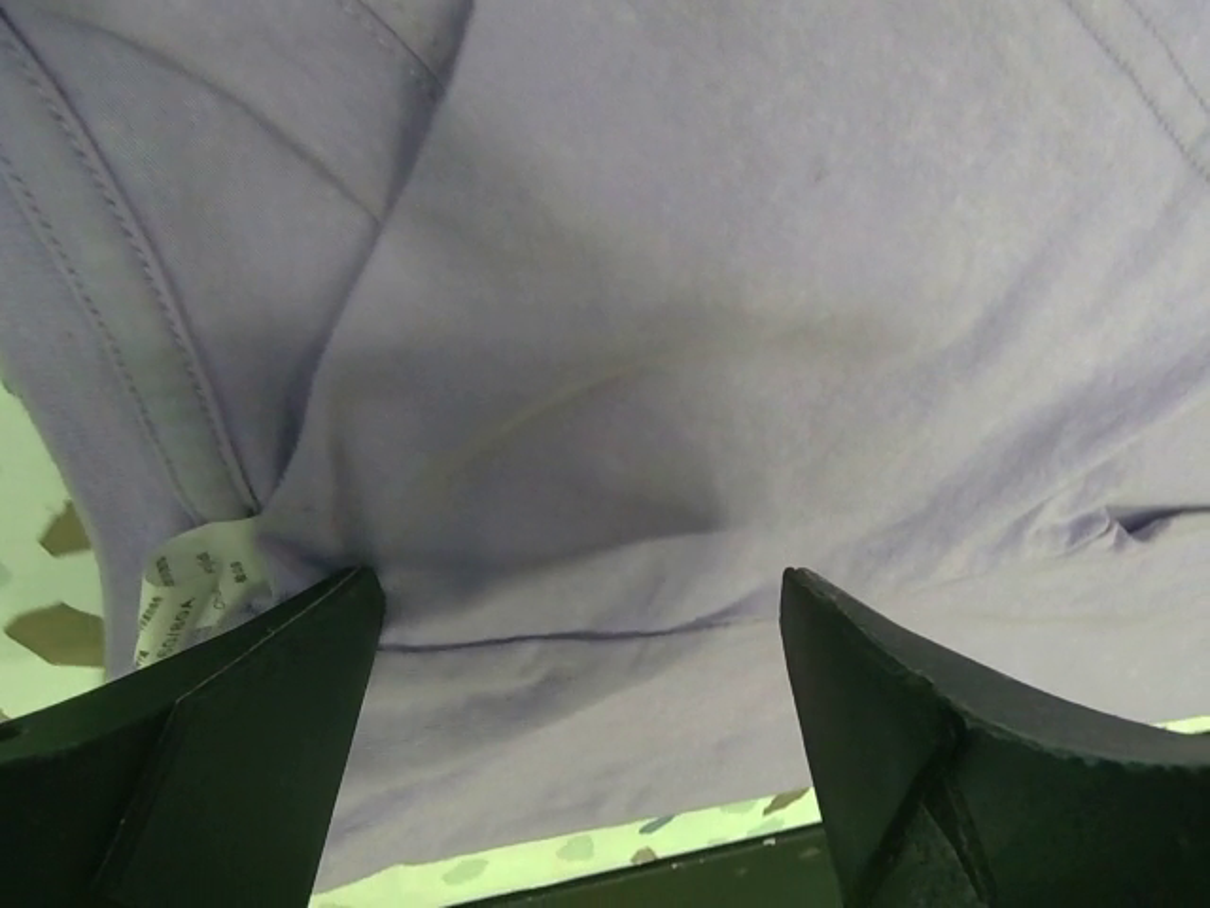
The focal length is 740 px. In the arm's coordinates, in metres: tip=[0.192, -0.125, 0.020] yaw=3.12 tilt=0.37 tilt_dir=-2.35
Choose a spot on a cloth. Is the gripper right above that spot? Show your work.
Cloth: pixel (581, 316)
Going straight down, the gripper lands at: (568, 556)
Offset right in the picture ≈ 0.004 m
Offset up in the picture ≈ 0.053 m
Picture right, in the arm's axes = (cos(yaw), sin(yaw)) = (cos(3.12), sin(3.12)) = (-1.000, 0.022)
Picture up, in the arm's axes = (-sin(yaw), cos(yaw)) = (-0.022, -1.000)
Move = offset right × picture right + offset up × picture up = 0.004 × (-1.000, 0.022) + 0.053 × (-0.022, -1.000) = (-0.005, -0.053) m
Target = tip + move = (0.192, -0.125) + (-0.005, -0.053) = (0.187, -0.178) m
Length of the move = √((-0.005)² + (-0.053)²) = 0.053 m
Lined up (within 0.02 m)? 0.053 ≥ 0.02, so no
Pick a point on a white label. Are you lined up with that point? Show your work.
White label: pixel (203, 576)
Going straight down, the gripper lands at: (568, 556)
Offset right in the picture ≈ -0.067 m
Offset up in the picture ≈ 0.011 m, after correcting for the viewing angle (in raw pixels, the point is below the landing spot)
Picture right, in the arm's axes = (cos(yaw), sin(yaw)) = (cos(3.12), sin(3.12)) = (-1.000, 0.022)
Picture up, in the arm's axes = (-sin(yaw), cos(yaw)) = (-0.022, -1.000)
Move = offset right × picture right + offset up × picture up = -0.067 × (-1.000, 0.022) + 0.011 × (-0.022, -1.000) = (0.067, -0.012) m
Target = tip + move = (0.192, -0.125) + (0.067, -0.012) = (0.259, -0.137) m
Length of the move = √(0.067² + (-0.012)²) = 0.068 m
Lined up (within 0.02 m)? 0.068 ≥ 0.02, so no
